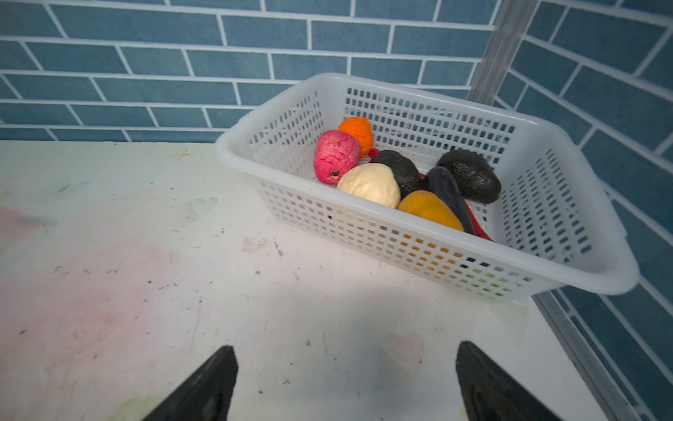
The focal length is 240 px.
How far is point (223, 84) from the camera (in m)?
0.394
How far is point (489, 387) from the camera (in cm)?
7.2
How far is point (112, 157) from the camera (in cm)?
38.0
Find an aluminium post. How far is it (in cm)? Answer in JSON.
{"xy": [495, 47], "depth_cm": 39.4}
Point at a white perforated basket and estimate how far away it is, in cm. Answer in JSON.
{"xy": [400, 237], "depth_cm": 21.1}
